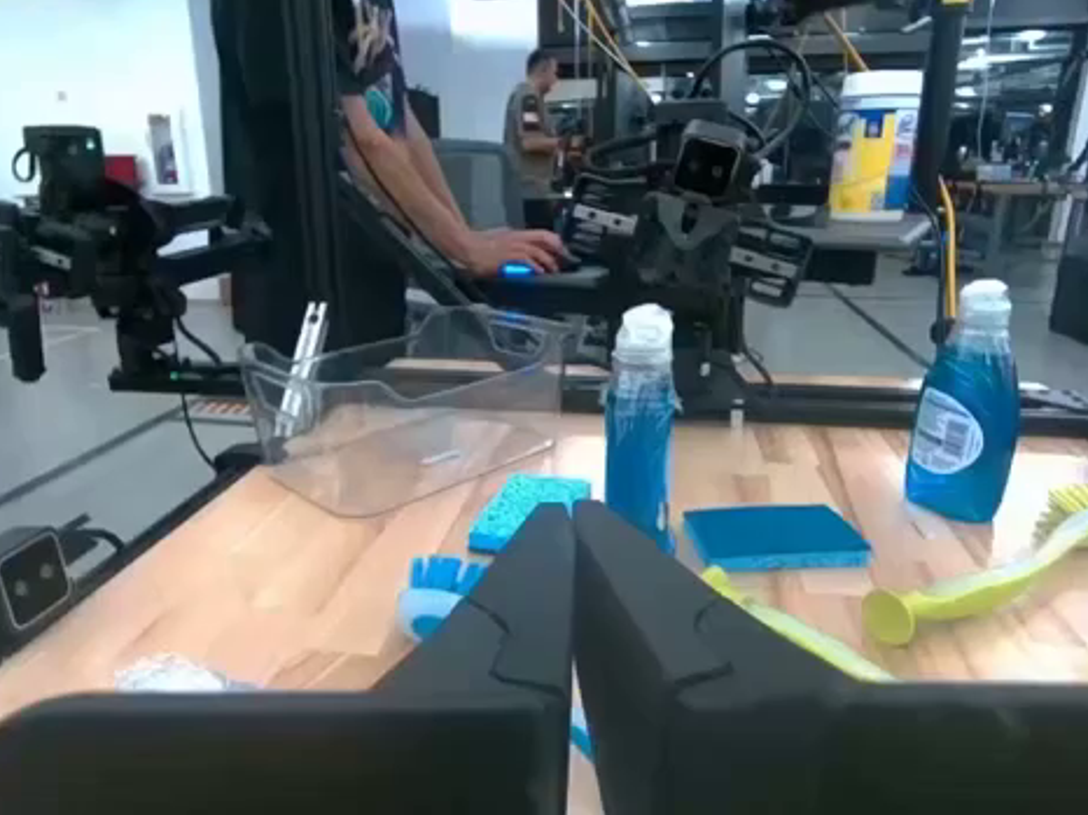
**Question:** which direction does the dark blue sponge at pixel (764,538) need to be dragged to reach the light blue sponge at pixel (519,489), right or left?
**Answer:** left

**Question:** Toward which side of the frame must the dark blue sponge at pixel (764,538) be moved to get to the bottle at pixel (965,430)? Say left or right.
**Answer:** right

